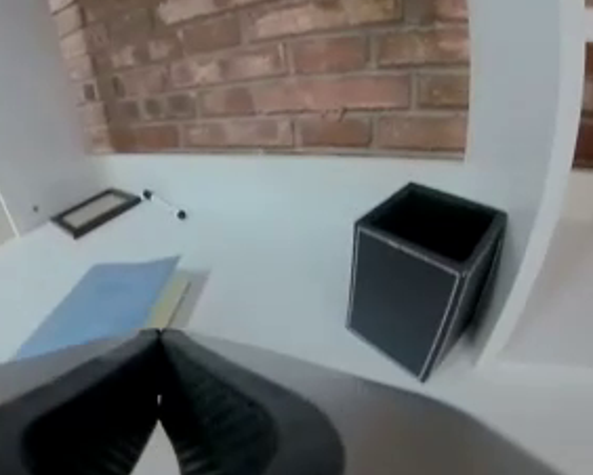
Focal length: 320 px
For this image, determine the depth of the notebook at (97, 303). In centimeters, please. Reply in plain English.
33.3 cm from the camera.

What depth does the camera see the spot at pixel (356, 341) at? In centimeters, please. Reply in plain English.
31.8 cm from the camera.

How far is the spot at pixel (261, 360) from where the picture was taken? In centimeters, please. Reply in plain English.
That's 9.7 cm.

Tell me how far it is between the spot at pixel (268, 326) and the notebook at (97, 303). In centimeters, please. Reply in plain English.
About 20.2 cm, straight-line.

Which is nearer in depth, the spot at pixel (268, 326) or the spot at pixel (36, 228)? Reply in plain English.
The spot at pixel (268, 326), it seems.

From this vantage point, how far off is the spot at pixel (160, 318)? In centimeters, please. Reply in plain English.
Approximately 32.7 cm.

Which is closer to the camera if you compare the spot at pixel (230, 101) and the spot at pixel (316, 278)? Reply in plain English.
That's the spot at pixel (316, 278).

